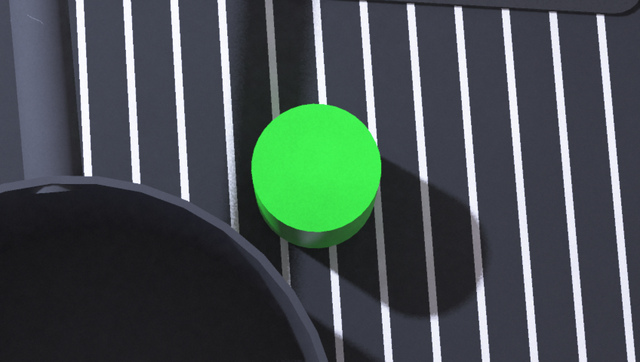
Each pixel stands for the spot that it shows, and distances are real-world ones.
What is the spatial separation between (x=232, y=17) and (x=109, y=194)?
5.44 inches

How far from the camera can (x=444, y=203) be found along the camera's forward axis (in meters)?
0.822

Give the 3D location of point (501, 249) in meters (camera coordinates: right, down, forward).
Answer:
(0.078, 0.029, 0.819)

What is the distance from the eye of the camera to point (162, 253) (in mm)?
814

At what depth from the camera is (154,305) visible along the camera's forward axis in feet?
2.659

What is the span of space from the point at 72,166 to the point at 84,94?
12.3cm

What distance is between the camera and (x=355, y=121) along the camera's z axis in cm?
76.9

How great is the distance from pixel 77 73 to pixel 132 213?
0.310 ft

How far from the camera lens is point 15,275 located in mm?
812

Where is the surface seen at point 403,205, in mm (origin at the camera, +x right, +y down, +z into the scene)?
(36, 11, 822)

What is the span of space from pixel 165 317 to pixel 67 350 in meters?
0.044

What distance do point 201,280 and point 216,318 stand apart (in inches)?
0.70

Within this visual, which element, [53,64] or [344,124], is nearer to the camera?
[53,64]

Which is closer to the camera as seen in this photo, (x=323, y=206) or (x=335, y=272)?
(x=323, y=206)

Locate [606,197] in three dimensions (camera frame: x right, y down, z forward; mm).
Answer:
(124, 7, 823)

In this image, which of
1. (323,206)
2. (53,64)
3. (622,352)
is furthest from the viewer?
(622,352)

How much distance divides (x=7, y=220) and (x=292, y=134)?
118 mm

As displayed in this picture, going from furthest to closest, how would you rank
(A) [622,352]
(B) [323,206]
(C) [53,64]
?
(A) [622,352] > (B) [323,206] > (C) [53,64]

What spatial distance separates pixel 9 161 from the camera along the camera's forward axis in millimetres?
823

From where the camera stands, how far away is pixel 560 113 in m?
0.828

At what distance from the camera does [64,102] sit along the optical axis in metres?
0.708

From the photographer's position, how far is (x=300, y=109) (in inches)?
30.29
